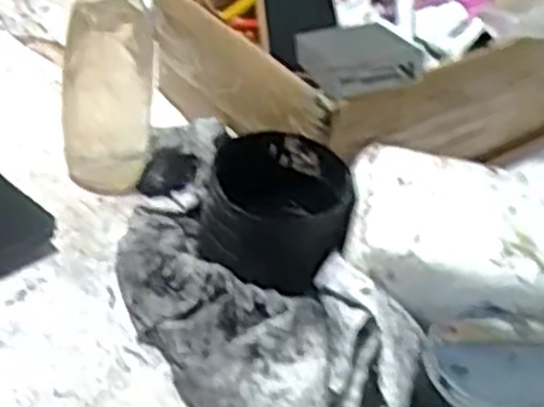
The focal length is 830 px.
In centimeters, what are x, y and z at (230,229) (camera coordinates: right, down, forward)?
(-3.0, 1.9, 60.1)

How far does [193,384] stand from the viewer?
543mm

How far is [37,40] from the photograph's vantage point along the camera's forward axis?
93.4 cm

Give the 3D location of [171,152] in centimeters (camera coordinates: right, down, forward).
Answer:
(-8.9, -4.6, 73.5)

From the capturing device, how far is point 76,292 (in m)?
0.627

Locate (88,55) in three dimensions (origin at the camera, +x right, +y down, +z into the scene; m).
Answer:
(-0.145, -0.118, 0.642)

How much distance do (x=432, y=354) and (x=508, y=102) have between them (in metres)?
0.314

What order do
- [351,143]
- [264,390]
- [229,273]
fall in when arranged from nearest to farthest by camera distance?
[264,390]
[229,273]
[351,143]

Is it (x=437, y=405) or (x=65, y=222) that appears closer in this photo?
(x=437, y=405)

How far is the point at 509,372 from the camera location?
528 mm

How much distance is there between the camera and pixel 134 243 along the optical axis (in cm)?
63.7

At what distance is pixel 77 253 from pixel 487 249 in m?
0.309

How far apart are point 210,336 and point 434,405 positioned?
14.9 cm

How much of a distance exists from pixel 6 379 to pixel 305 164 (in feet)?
0.933

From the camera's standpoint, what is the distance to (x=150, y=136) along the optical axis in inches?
30.14

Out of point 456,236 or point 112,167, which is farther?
point 112,167

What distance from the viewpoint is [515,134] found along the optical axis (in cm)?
82.4

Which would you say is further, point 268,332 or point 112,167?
point 112,167

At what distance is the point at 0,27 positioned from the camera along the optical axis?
963 millimetres

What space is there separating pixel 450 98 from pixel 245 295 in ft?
0.843

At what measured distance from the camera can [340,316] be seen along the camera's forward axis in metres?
0.557

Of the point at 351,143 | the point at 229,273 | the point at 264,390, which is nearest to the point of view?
the point at 264,390

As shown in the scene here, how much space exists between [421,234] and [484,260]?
0.042 m
